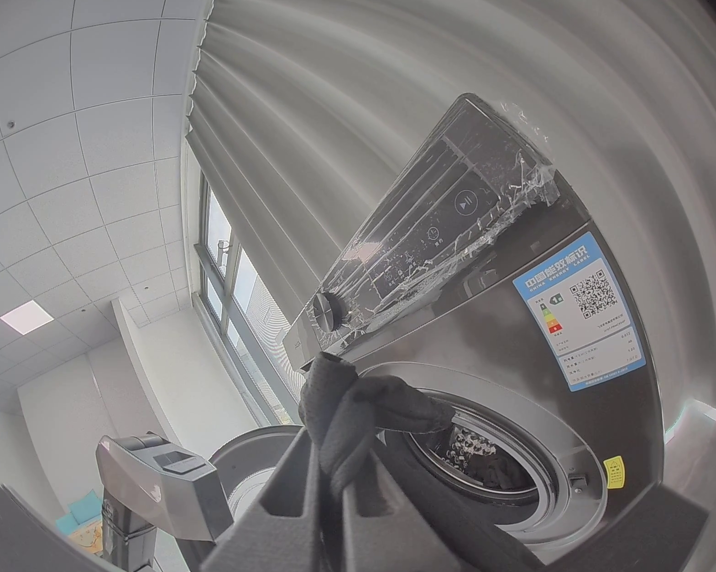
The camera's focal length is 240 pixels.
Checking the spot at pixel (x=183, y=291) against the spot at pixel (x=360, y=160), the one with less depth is the spot at pixel (x=360, y=160).
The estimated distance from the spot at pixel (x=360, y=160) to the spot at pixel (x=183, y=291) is 378 cm.
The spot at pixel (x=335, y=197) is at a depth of 85 cm.
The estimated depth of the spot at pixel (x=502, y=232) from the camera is 16 cm.
